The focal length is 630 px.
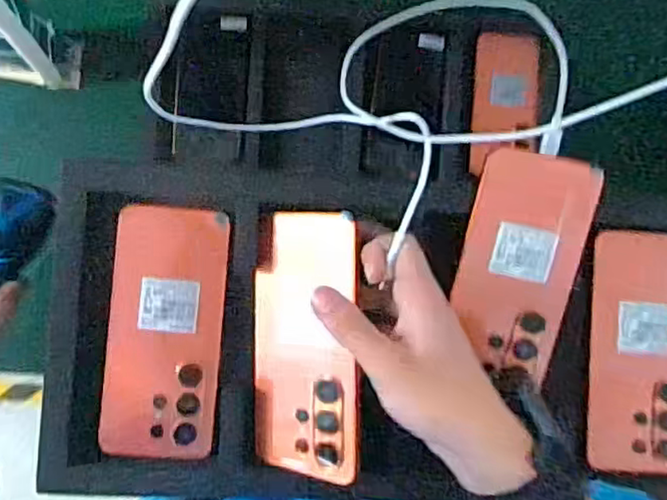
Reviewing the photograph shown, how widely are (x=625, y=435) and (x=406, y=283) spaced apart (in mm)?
219

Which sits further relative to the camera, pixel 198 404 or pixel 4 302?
pixel 4 302

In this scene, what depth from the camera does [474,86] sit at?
2.491ft

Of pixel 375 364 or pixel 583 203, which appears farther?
pixel 583 203

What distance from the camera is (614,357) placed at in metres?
0.491

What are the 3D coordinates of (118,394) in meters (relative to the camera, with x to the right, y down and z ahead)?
(-0.147, 0.097, 0.425)

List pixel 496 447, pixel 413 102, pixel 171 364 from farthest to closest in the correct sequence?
pixel 413 102 → pixel 171 364 → pixel 496 447

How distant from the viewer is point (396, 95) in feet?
2.400

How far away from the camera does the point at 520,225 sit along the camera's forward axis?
44.8cm

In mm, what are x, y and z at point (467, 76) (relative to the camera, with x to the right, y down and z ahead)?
(156, -207, 754)

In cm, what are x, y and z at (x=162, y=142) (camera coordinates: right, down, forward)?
(-19.3, -12.2, 68.0)

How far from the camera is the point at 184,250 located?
0.432 m

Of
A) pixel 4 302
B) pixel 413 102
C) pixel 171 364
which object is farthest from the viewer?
pixel 413 102

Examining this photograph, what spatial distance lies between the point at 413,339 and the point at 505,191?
13.6cm

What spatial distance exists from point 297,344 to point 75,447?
16.3 centimetres

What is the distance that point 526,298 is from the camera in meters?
0.458

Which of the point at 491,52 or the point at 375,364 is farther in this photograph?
the point at 491,52

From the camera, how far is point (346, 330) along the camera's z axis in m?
0.370

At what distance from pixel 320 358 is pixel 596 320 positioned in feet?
0.685

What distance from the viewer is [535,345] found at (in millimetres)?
463

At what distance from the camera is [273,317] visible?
439 mm

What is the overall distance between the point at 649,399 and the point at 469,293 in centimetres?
15.1

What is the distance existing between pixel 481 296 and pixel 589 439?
0.431 feet
